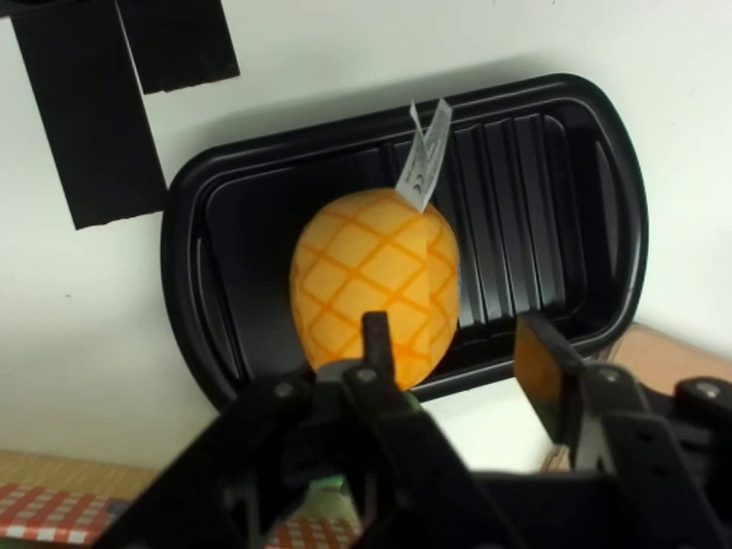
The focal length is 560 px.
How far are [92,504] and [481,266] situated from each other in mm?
228

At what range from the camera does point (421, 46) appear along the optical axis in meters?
0.303

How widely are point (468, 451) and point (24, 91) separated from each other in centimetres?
31.2

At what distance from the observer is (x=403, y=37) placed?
11.82 inches

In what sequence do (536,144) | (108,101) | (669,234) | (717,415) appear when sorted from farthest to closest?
(669,234)
(536,144)
(108,101)
(717,415)

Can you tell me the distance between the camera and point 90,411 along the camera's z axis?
300mm

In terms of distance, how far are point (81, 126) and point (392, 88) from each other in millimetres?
162

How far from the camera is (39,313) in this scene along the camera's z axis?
0.288 m

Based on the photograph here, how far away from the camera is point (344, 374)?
127 millimetres

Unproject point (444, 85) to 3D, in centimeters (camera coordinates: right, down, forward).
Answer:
(4.3, -10.4, 30.8)

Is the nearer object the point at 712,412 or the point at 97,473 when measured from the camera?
the point at 712,412

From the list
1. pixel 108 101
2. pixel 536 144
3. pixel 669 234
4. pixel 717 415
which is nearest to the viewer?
pixel 717 415

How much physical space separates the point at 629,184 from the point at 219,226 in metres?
0.216

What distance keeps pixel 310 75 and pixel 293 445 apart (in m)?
0.229

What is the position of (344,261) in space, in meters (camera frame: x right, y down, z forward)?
(-0.009, -0.006, 0.236)

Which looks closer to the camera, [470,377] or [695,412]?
[695,412]

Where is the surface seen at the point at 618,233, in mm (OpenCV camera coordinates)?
(137, -22, 309)

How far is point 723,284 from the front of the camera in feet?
1.173

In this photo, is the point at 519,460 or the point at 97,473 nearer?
the point at 97,473

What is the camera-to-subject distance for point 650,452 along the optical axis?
0.094m

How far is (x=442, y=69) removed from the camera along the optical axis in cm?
30.6

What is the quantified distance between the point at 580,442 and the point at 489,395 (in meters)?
0.223

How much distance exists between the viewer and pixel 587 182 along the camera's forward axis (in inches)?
12.27
